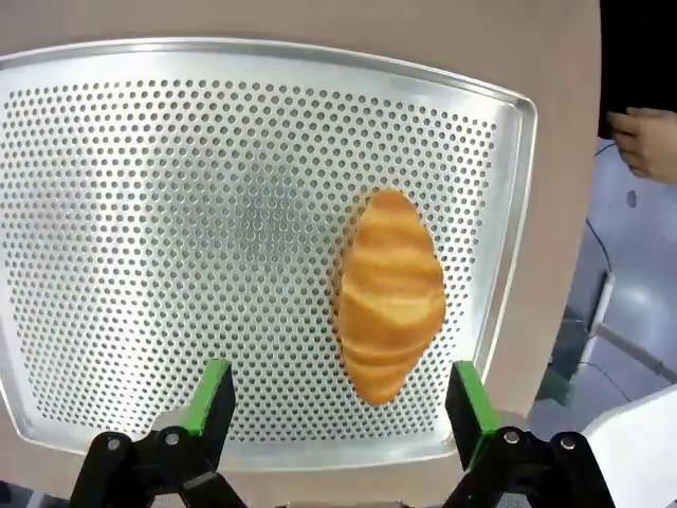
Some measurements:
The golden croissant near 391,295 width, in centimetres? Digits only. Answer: 6.3
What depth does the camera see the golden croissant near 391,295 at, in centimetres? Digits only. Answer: 21.2
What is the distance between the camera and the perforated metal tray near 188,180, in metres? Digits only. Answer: 0.215
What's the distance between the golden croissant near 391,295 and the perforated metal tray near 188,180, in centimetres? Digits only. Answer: 13.8
